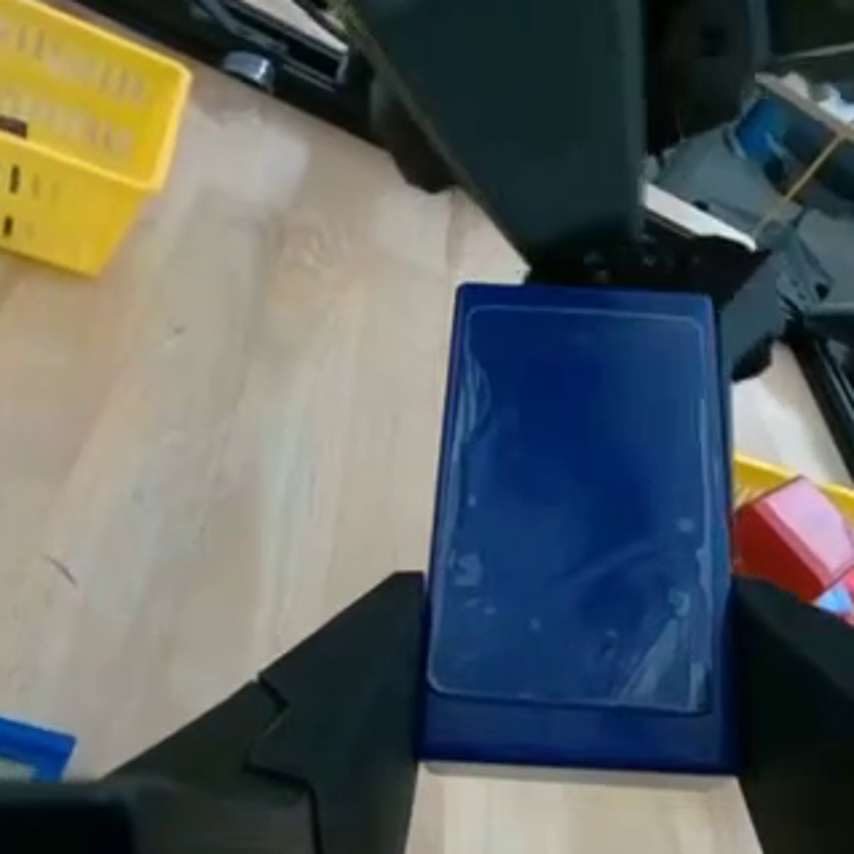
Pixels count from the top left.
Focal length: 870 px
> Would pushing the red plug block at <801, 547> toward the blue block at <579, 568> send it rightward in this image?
no
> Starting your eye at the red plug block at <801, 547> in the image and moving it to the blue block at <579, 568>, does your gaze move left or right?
left
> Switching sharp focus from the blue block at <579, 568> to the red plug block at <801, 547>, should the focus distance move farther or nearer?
farther
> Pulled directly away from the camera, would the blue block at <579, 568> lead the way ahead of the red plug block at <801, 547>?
no
